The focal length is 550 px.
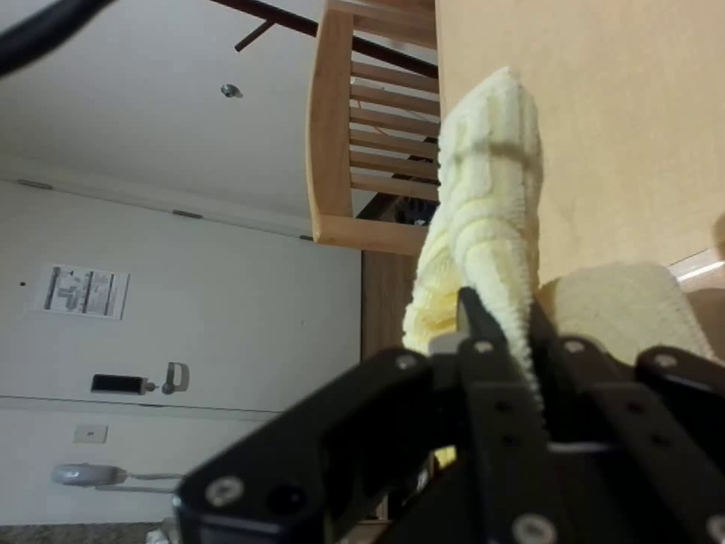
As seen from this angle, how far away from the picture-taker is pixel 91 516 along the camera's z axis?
2111 mm

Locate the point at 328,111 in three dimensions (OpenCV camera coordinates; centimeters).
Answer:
(-5.3, -25.3, 87.9)

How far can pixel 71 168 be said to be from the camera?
2.630 meters

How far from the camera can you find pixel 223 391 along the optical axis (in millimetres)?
2475

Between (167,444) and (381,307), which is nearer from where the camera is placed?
(167,444)

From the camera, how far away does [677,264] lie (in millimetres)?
337

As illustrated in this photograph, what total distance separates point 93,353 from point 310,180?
1.921 m

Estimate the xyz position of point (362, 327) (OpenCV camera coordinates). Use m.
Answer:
(0.000, 0.285, 2.841)

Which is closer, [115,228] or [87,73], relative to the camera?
[87,73]

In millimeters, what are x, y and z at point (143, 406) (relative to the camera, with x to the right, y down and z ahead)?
(-892, 553, 2338)

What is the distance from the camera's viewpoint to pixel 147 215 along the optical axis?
106.73 inches

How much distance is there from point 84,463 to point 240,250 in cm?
113.3

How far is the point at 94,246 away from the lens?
8.375 ft

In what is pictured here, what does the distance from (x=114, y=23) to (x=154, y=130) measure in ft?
1.717

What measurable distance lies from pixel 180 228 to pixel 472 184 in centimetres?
273.6

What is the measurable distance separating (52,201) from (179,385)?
101.0 cm

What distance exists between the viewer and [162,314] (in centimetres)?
252.8

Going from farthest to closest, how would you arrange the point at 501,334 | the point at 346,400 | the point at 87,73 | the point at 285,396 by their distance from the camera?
the point at 285,396, the point at 87,73, the point at 501,334, the point at 346,400

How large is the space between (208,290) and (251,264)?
0.257m

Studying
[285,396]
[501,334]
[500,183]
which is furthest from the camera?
[285,396]

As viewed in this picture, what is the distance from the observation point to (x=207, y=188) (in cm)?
279.2

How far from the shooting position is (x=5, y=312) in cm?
231.5

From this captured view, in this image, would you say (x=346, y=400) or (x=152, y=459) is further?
(x=152, y=459)
